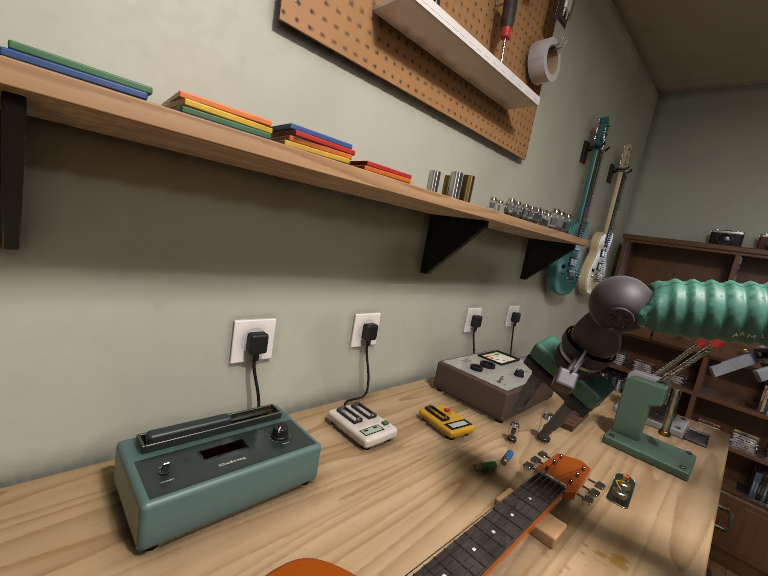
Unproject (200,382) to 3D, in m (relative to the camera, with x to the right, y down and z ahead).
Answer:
(-0.329, 0.169, 0.668)

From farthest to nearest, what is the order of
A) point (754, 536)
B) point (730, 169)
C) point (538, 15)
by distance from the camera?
point (730, 169) → point (754, 536) → point (538, 15)

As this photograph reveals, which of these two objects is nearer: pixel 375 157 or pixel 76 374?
pixel 76 374

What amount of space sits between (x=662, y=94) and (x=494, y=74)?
6.330 feet

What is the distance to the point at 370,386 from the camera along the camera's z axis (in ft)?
3.25

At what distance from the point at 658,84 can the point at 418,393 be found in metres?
2.23

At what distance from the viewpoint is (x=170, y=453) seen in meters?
0.51

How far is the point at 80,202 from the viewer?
0.50 meters

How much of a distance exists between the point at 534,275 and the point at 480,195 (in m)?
0.57

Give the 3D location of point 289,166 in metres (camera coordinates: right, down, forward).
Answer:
(-0.127, -0.163, 0.501)

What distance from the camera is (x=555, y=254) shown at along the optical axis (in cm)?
136.0

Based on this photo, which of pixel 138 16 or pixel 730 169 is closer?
pixel 138 16

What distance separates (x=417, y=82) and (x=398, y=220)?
0.31m

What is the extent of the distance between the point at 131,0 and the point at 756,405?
264.8 cm

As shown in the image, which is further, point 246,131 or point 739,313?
point 246,131

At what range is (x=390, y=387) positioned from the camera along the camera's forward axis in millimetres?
1051

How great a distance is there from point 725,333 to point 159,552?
688mm

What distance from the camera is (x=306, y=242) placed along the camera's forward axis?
2.474 ft

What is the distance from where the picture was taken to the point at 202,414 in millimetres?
685

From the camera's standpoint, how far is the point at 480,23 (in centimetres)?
93.1

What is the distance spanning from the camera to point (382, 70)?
0.76 meters

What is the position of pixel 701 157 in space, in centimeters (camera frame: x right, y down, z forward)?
(171.5, -70.5, 201.6)

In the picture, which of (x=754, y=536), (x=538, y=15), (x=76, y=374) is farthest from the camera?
(x=754, y=536)
